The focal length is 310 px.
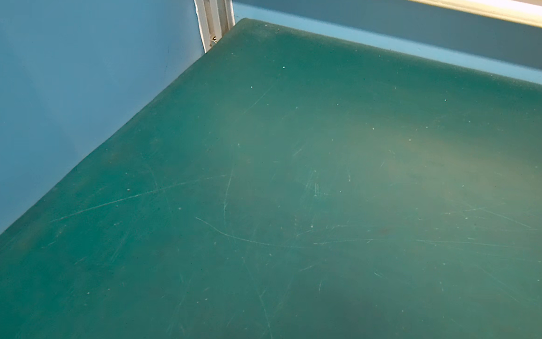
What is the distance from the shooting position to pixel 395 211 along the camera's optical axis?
0.21 metres

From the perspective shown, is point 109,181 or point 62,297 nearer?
point 62,297

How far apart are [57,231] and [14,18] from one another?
13.2cm

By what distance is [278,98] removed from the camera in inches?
12.52

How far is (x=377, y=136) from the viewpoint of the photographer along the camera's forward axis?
0.902ft

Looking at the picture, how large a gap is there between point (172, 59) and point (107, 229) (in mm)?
220

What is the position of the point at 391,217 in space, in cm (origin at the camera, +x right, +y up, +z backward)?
(8.6, -3.2, -21.1)

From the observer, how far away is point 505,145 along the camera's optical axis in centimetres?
26.0

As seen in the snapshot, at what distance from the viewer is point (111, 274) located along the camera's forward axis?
19.3 centimetres

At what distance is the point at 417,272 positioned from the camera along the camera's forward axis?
0.18 meters

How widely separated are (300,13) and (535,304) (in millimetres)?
366

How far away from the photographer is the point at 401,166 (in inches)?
9.70

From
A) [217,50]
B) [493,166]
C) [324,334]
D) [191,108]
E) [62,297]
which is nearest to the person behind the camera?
[324,334]

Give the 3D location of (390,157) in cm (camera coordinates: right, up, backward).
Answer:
(10.1, 0.9, -25.5)

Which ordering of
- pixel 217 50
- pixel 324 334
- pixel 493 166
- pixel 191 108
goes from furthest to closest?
pixel 217 50, pixel 191 108, pixel 493 166, pixel 324 334

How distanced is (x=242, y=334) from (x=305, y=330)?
3.4 centimetres

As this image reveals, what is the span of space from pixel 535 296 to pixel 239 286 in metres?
0.18

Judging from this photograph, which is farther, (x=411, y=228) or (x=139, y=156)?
(x=139, y=156)

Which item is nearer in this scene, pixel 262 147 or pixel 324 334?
pixel 324 334

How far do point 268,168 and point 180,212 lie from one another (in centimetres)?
7.1

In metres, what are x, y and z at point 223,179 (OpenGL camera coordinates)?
(-0.034, -0.009, -0.244)

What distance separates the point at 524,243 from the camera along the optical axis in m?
0.19

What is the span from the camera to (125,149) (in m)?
0.28
